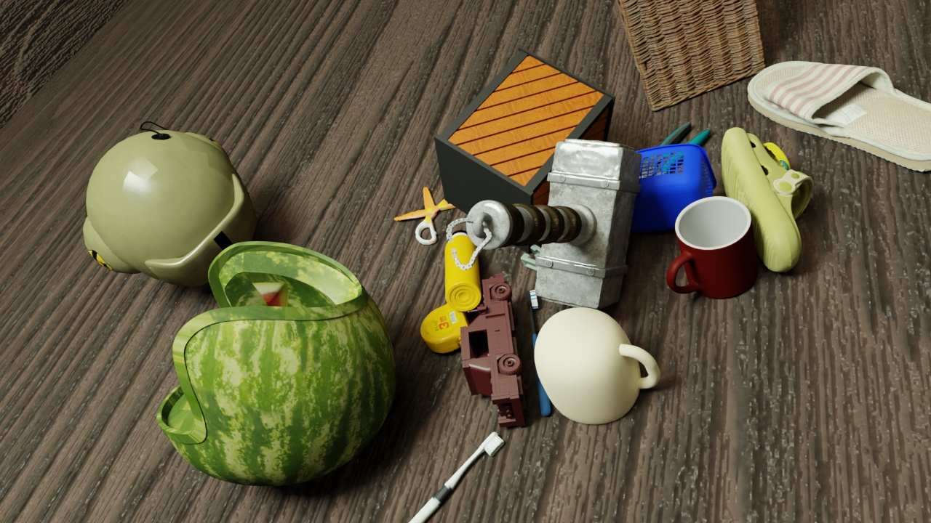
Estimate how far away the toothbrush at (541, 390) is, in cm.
75.0
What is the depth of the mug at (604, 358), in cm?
66.1
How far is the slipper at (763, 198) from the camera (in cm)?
71.8
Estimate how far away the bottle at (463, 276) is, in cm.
85.0
